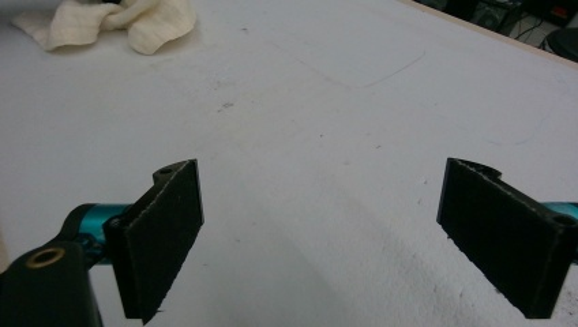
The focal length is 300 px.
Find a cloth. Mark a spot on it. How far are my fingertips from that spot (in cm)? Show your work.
Where the fingertips would meet: at (312, 180), depth ≈ 11.2 cm
Cloth: at (157, 21), depth ≈ 30.3 cm
Ahead = object depth − fingertip depth = 30.3 − 11.2 = 19.1 cm
Right of the fingertips ≈ -14.4 cm
Down from the fingertips ≈ -15.3 cm
Distance = √(ahead² + right² + down²) = √(19.1² + (-14.4)² + (-15.3)²) = 28.4 cm
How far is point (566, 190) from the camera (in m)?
0.21
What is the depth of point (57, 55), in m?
0.29
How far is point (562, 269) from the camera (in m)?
0.06
